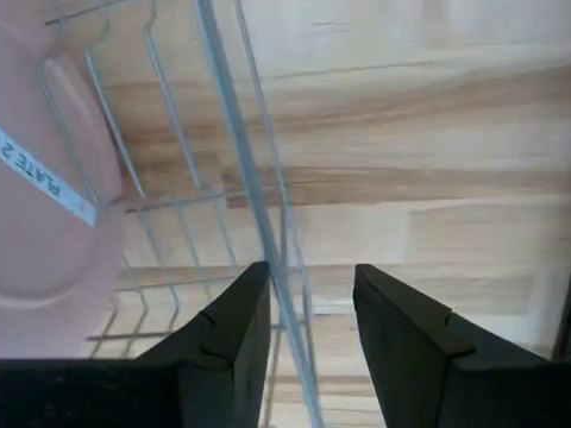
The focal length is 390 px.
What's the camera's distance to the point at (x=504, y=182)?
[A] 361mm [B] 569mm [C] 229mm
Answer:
[C]
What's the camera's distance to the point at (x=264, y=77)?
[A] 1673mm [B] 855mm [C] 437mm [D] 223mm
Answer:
[D]
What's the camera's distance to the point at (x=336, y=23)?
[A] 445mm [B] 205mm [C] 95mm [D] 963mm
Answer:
[B]
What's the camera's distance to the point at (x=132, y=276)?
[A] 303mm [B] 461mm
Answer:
[A]
